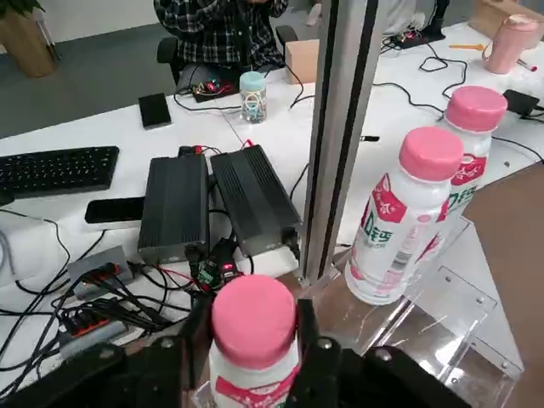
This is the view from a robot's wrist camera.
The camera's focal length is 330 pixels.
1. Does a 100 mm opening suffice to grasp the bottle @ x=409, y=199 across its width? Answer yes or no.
yes
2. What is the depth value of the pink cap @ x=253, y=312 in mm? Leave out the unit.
141
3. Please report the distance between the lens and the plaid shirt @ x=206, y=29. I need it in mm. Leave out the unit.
1519
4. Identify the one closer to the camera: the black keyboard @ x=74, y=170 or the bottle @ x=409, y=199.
bottle
